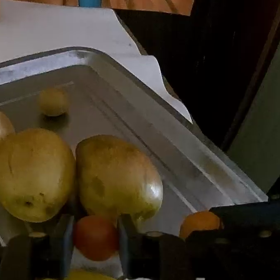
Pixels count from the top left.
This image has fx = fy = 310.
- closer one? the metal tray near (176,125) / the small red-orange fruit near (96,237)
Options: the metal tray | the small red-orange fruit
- the small red-orange fruit
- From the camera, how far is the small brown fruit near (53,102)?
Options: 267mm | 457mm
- 267mm
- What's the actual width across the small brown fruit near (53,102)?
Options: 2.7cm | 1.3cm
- 2.7cm
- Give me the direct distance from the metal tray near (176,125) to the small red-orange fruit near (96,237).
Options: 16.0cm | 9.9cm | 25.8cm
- 16.0cm
